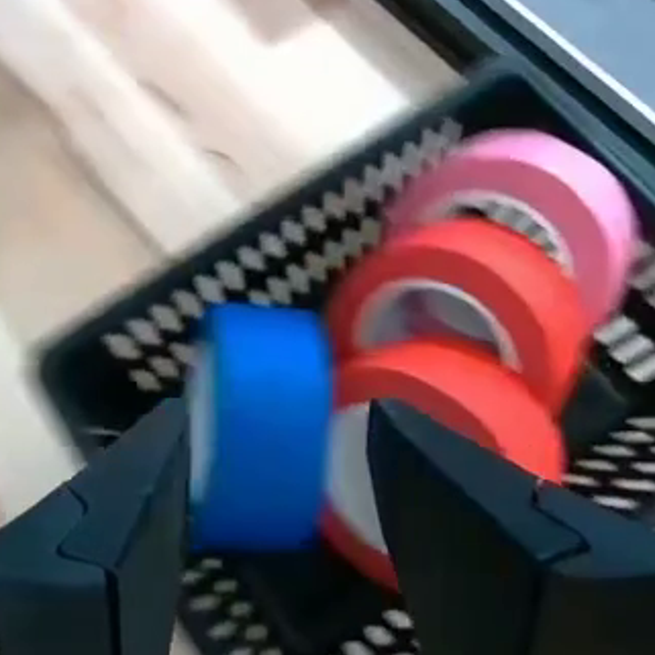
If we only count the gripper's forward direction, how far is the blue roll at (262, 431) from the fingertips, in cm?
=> About 2.9 cm
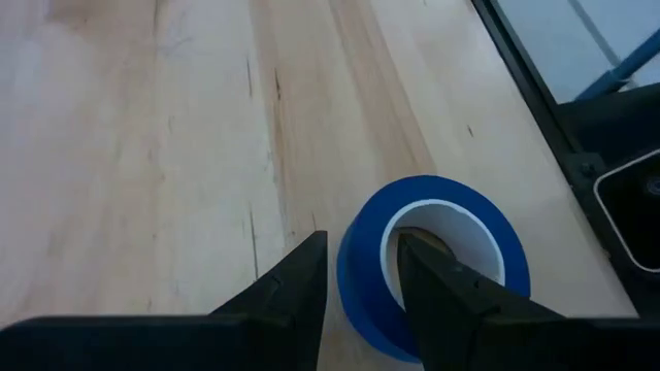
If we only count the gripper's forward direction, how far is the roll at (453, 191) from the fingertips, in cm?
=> About 1.4 cm
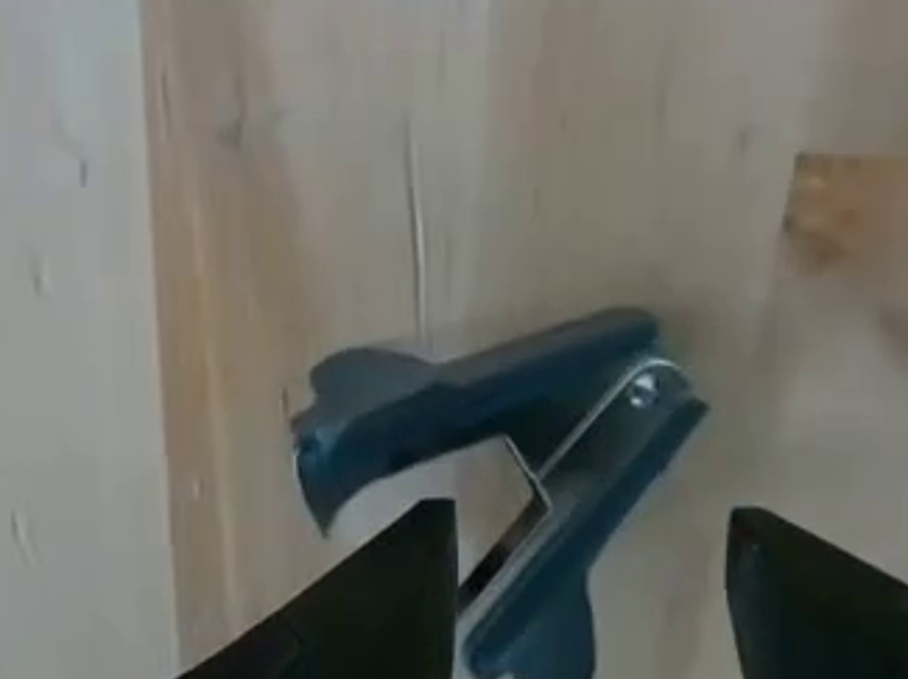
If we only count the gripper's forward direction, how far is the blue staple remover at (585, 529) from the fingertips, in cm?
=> About 2.3 cm
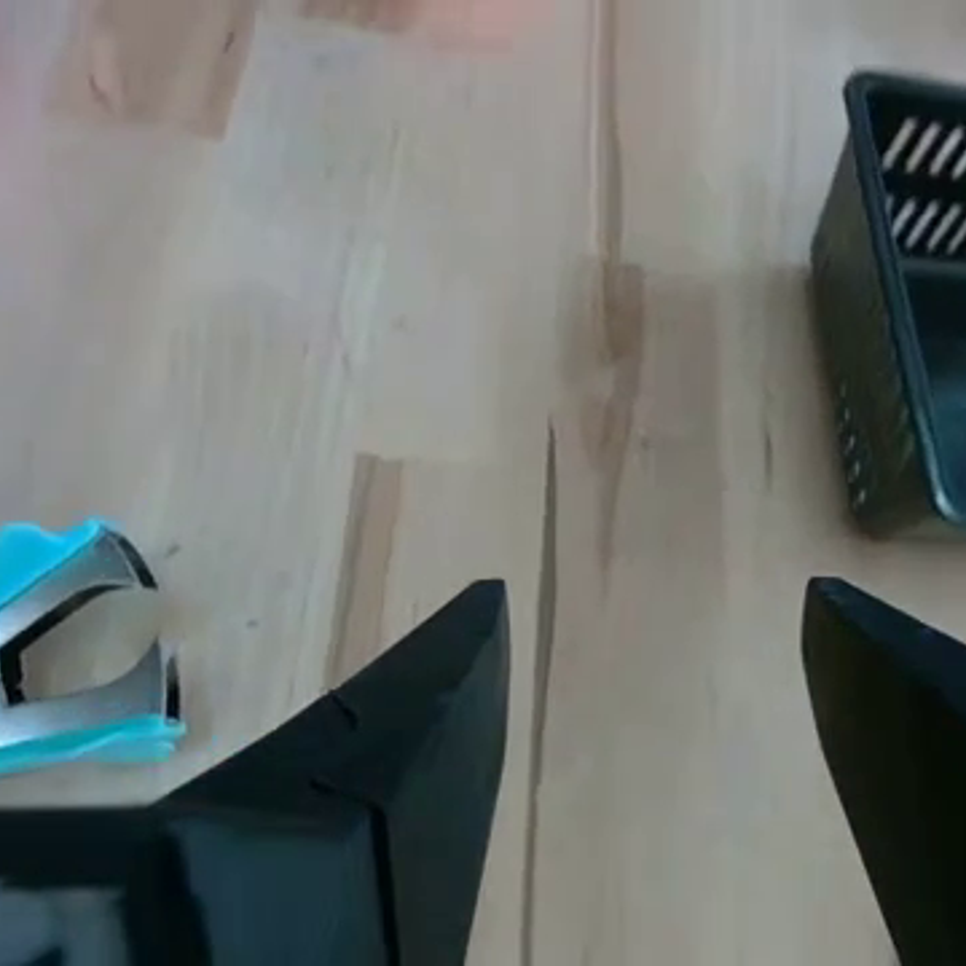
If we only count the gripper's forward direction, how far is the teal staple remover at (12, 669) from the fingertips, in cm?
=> About 3.9 cm
